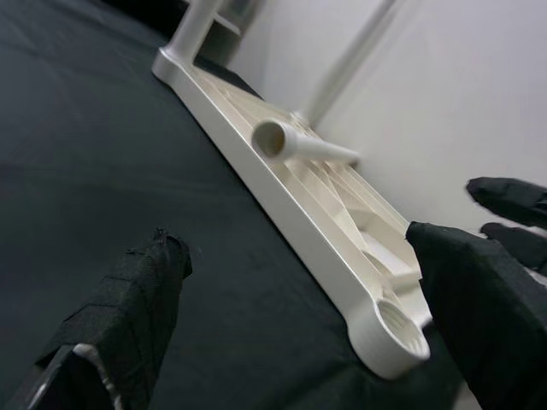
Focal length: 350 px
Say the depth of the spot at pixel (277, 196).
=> approx. 372 mm
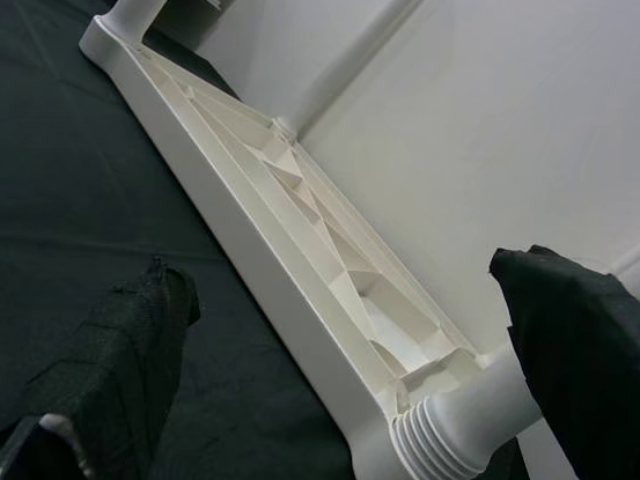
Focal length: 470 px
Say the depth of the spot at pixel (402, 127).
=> approx. 695 mm
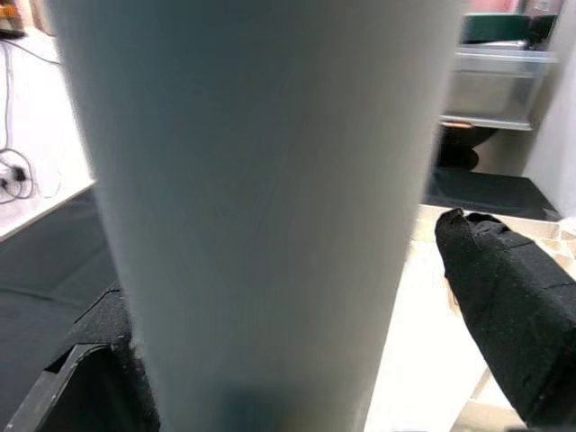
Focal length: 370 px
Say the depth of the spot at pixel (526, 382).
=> approx. 65 mm
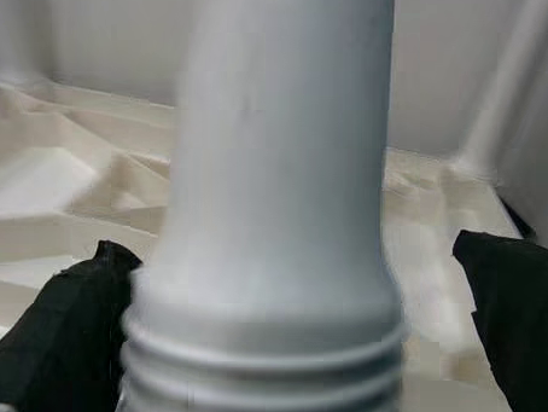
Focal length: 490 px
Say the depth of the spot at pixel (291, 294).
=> approx. 69 mm
